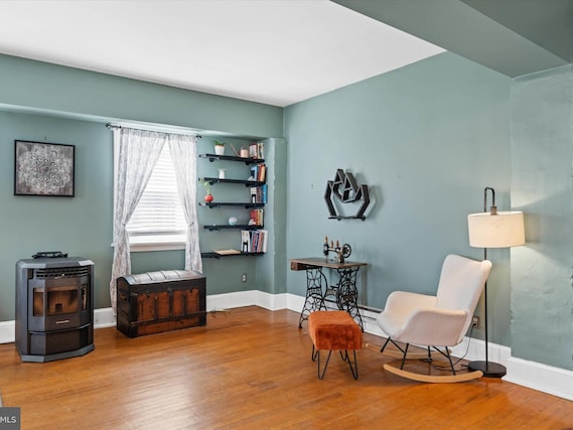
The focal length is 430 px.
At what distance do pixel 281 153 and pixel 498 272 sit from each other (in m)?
3.26

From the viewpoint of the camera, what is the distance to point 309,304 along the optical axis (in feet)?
18.3

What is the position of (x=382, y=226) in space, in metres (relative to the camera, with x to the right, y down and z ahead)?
(1.03, 0.12, 4.71)

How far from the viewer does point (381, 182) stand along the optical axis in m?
4.74

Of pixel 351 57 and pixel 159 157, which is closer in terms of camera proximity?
pixel 351 57

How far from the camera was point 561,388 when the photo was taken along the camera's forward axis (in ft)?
10.4

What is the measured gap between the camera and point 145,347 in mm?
4227

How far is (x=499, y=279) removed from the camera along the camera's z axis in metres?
3.71

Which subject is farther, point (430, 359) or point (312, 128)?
point (312, 128)

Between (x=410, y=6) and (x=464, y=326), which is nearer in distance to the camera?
(x=410, y=6)

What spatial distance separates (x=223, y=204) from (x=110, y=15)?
292 centimetres

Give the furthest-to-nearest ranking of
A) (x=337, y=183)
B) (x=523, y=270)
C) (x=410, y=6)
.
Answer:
(x=337, y=183) → (x=523, y=270) → (x=410, y=6)

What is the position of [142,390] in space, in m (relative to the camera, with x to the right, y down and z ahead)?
(-1.07, 1.30, 3.18)

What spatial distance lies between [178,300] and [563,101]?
4.08 metres

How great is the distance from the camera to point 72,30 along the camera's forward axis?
11.5 feet

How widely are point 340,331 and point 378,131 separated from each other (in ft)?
7.83

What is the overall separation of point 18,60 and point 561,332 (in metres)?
5.20

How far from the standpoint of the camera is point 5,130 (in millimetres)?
4333

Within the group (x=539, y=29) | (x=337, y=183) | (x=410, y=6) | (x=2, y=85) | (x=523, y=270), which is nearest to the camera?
(x=410, y=6)

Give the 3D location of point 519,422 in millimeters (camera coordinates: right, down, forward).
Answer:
(1459, 1303, 2759)

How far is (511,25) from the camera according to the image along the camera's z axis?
2592 millimetres

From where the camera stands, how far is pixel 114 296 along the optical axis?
492cm

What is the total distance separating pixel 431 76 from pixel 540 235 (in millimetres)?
1843
